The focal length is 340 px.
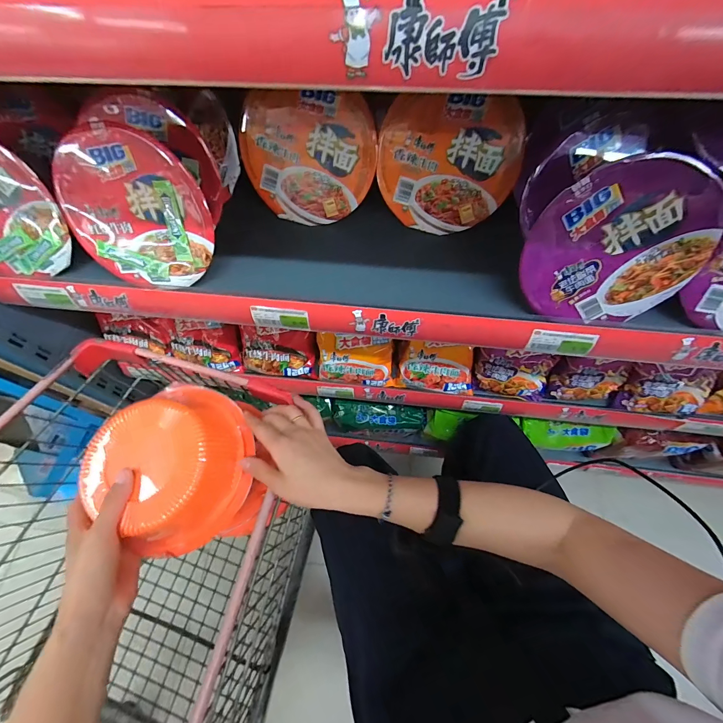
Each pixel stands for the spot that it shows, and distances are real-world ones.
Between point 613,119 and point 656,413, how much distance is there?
0.541m

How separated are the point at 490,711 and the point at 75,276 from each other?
0.743 meters

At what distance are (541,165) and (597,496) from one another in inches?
37.33

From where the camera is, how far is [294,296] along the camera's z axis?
1.834 feet

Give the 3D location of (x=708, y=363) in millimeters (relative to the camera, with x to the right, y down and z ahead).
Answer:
(442, 2, 430)

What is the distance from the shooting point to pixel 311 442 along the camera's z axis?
362 millimetres

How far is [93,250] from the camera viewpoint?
43.7 centimetres

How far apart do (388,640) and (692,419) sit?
67.6 cm

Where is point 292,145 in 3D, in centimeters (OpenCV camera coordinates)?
(-9.2, -28.8, 45.0)

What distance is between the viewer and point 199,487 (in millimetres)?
336

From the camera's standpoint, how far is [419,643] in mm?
421

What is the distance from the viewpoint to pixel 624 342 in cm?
42.3

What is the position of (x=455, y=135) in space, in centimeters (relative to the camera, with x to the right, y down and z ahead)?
(11.9, -28.4, 42.6)

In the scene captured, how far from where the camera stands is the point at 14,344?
1.849 feet

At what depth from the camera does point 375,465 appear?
674mm

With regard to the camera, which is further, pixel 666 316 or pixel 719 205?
pixel 666 316

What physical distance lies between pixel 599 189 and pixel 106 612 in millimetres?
587

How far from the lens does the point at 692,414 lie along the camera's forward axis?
645 millimetres

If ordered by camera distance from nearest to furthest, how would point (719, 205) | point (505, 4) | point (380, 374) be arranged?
point (505, 4) < point (719, 205) < point (380, 374)

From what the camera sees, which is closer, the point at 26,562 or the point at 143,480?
the point at 143,480

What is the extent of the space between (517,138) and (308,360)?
19.22 inches

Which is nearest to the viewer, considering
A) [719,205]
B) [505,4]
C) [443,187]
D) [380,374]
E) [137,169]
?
[505,4]

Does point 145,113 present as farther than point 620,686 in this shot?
Yes
